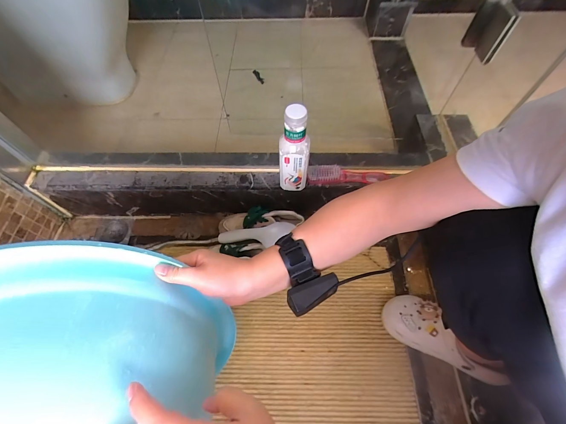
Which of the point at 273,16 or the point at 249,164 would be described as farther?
the point at 273,16

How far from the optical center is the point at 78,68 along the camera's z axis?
790 mm

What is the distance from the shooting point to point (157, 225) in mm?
744

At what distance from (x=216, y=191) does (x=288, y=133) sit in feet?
0.82

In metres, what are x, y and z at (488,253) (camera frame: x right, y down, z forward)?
(0.183, 0.037, 0.239)

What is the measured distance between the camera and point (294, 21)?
1.22 metres

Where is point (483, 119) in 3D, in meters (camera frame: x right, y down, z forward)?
(0.762, -0.350, 1.014)

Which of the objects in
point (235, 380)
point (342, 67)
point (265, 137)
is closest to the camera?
point (235, 380)

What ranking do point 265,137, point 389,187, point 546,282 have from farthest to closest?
point 265,137 → point 389,187 → point 546,282

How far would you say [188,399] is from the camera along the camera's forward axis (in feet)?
0.92

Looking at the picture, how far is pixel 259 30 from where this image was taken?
1.25 metres

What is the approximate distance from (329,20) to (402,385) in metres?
1.39

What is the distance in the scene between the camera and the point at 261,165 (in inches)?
25.63

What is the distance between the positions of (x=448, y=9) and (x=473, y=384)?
1.40 m

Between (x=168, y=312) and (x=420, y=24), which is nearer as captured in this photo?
(x=168, y=312)

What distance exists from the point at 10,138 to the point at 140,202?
28.0cm

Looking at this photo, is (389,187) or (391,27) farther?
(391,27)

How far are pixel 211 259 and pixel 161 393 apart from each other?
0.460 feet

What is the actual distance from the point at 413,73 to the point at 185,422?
126.8 cm

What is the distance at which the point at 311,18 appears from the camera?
1.26 meters

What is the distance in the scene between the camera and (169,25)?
112.0 centimetres

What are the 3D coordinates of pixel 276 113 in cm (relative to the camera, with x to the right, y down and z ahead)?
(-2.4, -35.3, 96.0)

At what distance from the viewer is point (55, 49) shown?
0.72 m
